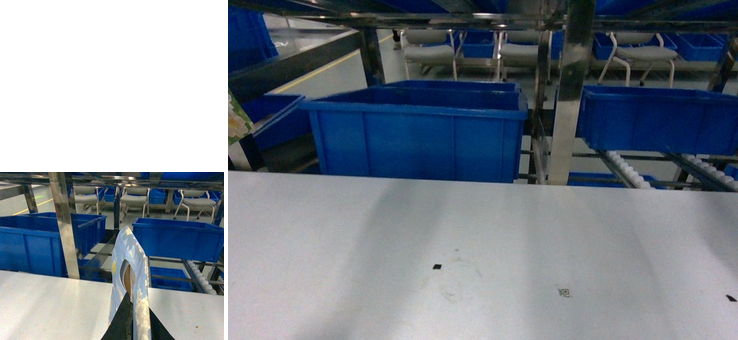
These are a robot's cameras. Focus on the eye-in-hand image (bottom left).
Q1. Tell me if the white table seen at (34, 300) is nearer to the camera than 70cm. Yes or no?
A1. Yes

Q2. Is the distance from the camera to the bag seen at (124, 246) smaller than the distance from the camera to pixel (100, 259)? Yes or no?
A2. Yes

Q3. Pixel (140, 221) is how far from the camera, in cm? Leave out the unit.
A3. 103.2

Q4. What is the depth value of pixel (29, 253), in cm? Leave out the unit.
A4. 57.2

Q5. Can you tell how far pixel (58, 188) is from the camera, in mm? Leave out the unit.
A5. 364

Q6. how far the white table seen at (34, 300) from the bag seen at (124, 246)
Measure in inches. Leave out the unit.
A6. 15.2

